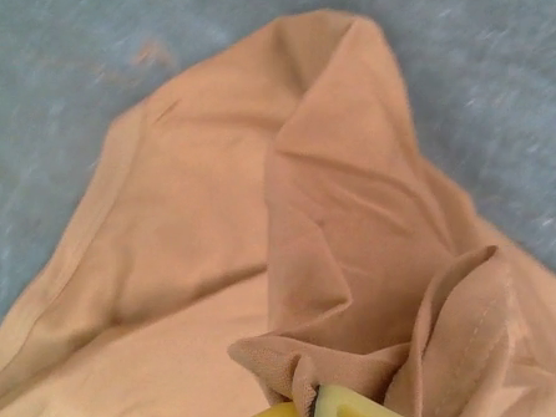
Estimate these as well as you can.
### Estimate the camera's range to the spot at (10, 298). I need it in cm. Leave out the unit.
22.9

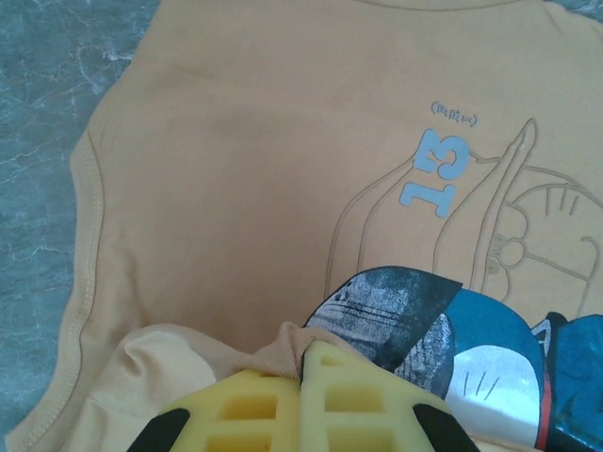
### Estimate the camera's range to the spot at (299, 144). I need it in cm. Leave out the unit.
20.2

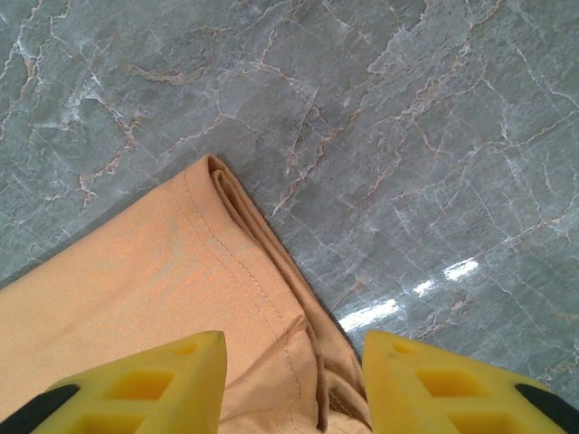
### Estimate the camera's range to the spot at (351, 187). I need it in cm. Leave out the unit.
14.5

